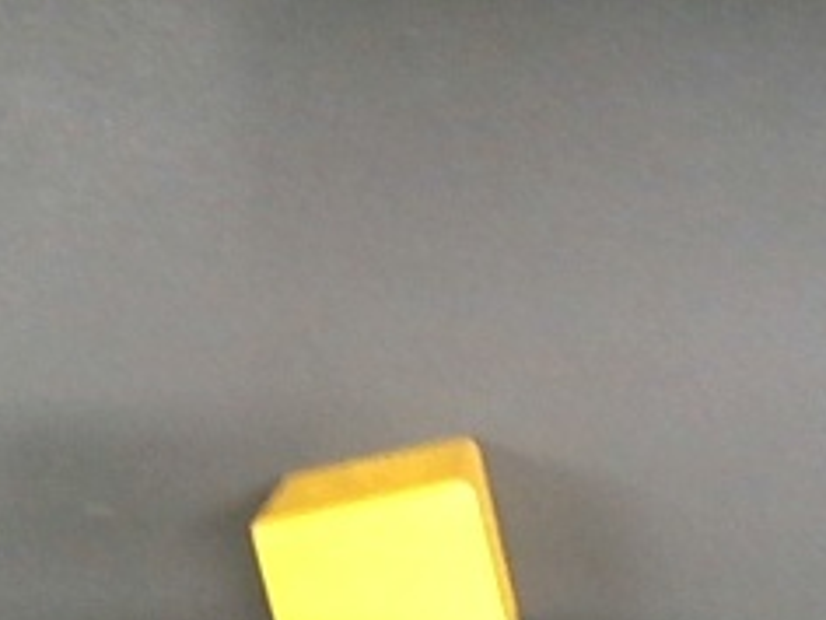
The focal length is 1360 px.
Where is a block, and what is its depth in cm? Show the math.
Position in the image: (376, 548)
Endpoints: (276, 613), (505, 563)
Span in pixels = sqrt((505 - 276)^2 + (613 - 563)^2) = 234 px
Physical span ≈ 5.1 cm
Depth = focal length * physical span / span in pixels = 1360 * 5.1 / 234 = 29.6 cm
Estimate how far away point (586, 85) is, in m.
0.326
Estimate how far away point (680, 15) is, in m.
0.323
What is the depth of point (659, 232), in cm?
33.1
